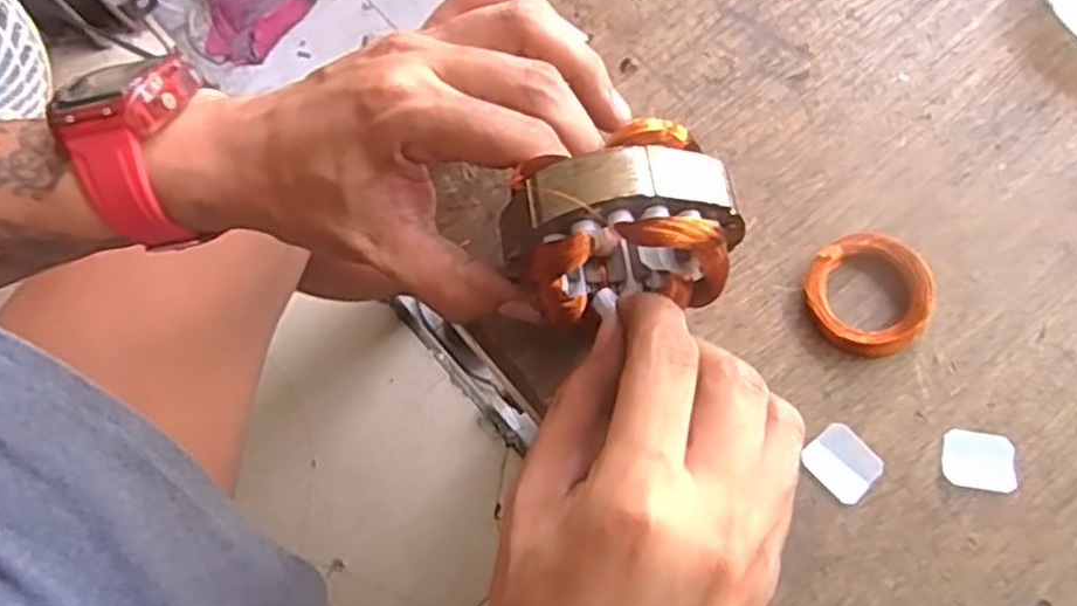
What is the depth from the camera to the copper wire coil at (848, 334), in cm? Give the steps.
Opposite edges: (802, 293), (935, 293)
Real size parallel to the image plane ~ 4.9 cm
Size in the image = 935 - 802 = 133 px
Focal length ~ 790 px
Depth = focal length * real size / size in the image = 790 * 4.9 / 133 = 29.1 cm
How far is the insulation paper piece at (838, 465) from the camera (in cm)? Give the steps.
Opposite edges: (815, 437), (870, 490)
Real size parallel to the image plane ~ 2.7 cm
Size in the image = sqrt((870 - 815)**2 + (490 - 437)**2) = 76 px
Depth = focal length * real size / size in the image = 790 * 2.7 / 76 = 28.1 cm
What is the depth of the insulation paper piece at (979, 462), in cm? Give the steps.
Opposite edges: (940, 462), (1015, 462)
Real size parallel to the image plane ~ 2.6 cm
Size in the image = 1015 - 940 = 75 px
Depth = focal length * real size / size in the image = 790 * 2.6 / 75 = 27.4 cm
